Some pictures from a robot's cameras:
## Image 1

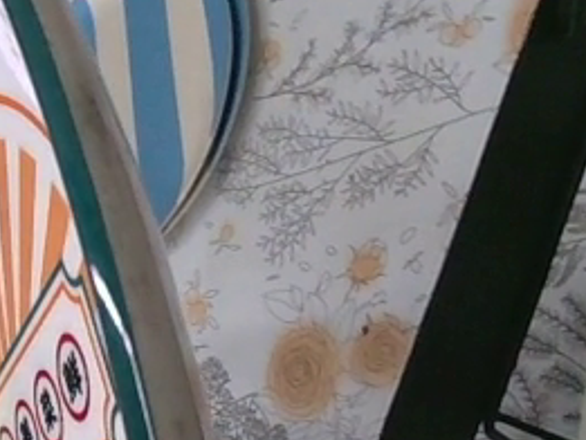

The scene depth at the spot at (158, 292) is 0.06 m.
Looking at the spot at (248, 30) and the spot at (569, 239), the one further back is the spot at (248, 30).
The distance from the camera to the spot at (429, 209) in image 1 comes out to 0.36 m.
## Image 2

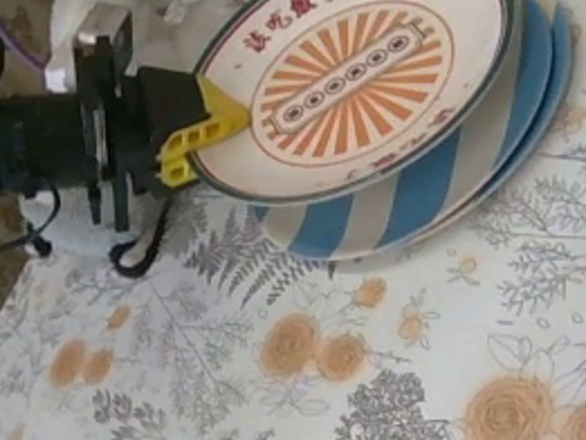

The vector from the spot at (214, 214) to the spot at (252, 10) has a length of 0.14 m.
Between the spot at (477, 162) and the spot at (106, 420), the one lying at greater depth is the spot at (106, 420).
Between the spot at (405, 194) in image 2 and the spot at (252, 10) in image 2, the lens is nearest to the spot at (405, 194) in image 2.
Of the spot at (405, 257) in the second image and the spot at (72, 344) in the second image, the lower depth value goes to the spot at (405, 257) in the second image.
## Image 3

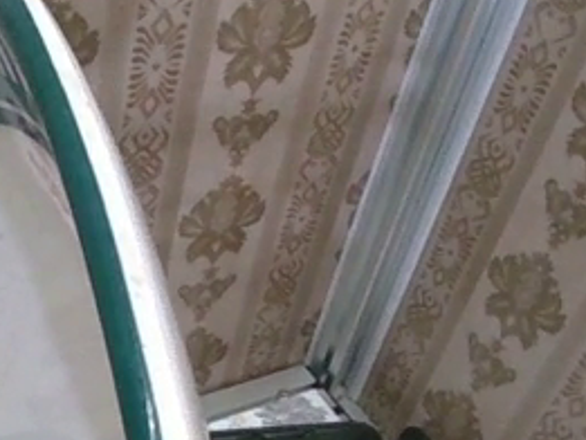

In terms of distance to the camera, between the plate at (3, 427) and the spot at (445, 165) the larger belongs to the spot at (445, 165).
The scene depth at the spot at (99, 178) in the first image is 0.06 m.
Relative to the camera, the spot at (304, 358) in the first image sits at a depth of 0.38 m.
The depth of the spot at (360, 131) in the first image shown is 0.39 m.
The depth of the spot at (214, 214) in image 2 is 0.62 m.
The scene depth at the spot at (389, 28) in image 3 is 0.58 m.
